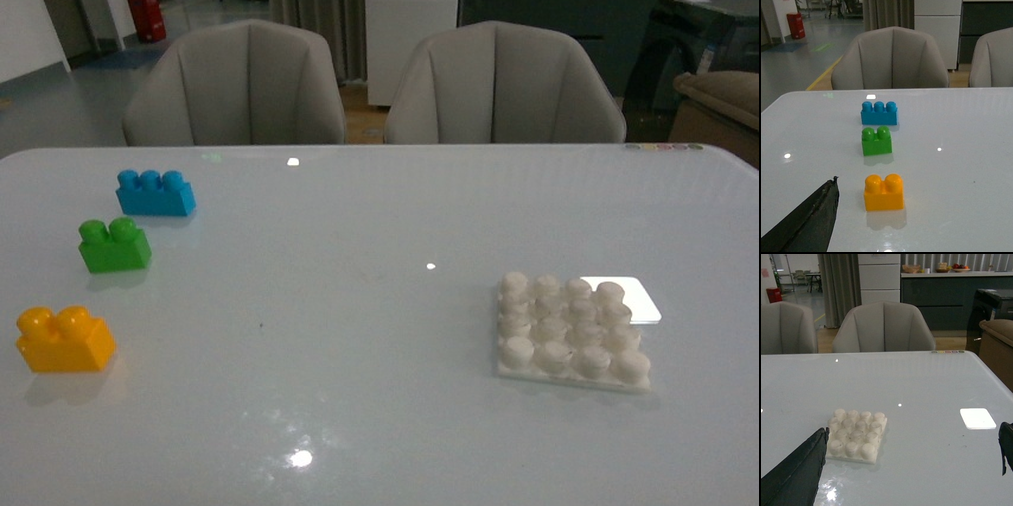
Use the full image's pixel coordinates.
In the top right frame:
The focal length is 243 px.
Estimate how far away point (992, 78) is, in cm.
105.3
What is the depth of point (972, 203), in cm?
41.5
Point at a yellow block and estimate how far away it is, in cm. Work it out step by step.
Pixel: (884, 192)
Endpoints: (865, 193), (903, 191)
Span in pixels = sqrt((903 - 865)**2 + (193 - 191)**2) = 38 px
Physical span ~ 6.1 cm
Depth = focal length * physical span / span in pixels = 243 * 6.1 / 38 = 39.0 cm
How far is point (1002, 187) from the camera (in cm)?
44.6
